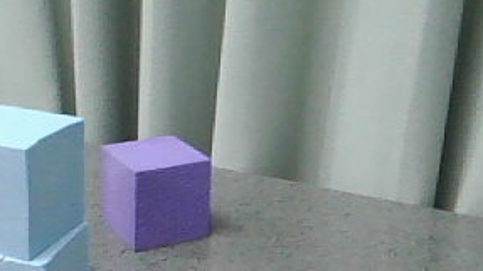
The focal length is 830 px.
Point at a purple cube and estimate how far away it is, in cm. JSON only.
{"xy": [157, 177], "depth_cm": 56.4}
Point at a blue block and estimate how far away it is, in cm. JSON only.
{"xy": [7, 164], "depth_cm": 41.4}
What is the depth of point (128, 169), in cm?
56.5
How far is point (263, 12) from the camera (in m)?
0.69
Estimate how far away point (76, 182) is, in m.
0.46
